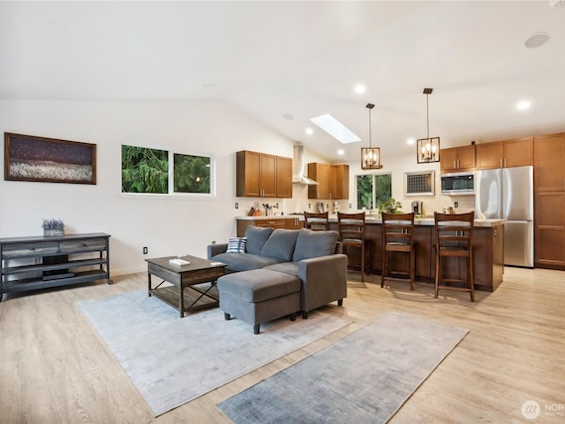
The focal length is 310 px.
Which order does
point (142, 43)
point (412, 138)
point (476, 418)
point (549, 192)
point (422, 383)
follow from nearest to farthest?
1. point (476, 418)
2. point (422, 383)
3. point (142, 43)
4. point (549, 192)
5. point (412, 138)

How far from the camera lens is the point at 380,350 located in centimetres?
240

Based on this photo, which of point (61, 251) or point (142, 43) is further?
point (61, 251)

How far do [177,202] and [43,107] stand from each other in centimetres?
239

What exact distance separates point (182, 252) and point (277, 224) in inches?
82.4

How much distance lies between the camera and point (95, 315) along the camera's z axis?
333 centimetres

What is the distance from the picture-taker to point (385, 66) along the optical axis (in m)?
4.47

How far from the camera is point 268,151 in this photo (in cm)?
743

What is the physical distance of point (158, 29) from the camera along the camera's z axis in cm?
293

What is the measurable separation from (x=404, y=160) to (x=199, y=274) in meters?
5.96

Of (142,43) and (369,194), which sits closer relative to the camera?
(142,43)

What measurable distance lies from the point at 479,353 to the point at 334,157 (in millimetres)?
6745

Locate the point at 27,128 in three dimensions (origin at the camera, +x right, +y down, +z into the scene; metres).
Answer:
(-3.54, -1.16, 4.42)

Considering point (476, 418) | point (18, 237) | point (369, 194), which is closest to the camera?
point (476, 418)

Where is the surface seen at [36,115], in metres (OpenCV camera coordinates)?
(-3.47, -1.36, 4.48)

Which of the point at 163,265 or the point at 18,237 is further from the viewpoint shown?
the point at 18,237

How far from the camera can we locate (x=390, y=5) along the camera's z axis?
3.17m

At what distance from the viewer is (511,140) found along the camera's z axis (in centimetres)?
555

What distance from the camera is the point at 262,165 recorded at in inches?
272

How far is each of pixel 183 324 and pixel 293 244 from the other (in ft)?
5.34

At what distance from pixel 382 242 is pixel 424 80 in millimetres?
2585

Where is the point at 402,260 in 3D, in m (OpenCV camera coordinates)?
(1.84, 0.74, 4.61)

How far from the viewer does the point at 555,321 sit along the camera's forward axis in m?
2.92
